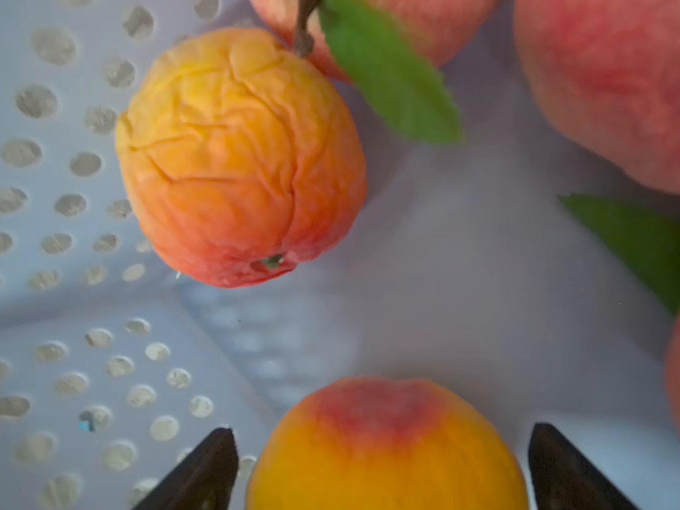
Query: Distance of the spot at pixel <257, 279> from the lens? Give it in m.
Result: The spot at pixel <257, 279> sits about 0.116 m away.
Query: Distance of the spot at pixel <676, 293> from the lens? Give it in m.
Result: The spot at pixel <676, 293> sits about 0.083 m away.
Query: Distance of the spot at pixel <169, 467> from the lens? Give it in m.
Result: The spot at pixel <169, 467> sits about 0.126 m away.
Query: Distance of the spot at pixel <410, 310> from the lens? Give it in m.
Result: The spot at pixel <410, 310> sits about 0.123 m away.
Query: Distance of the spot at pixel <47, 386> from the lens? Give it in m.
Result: The spot at pixel <47, 386> sits about 0.128 m away.
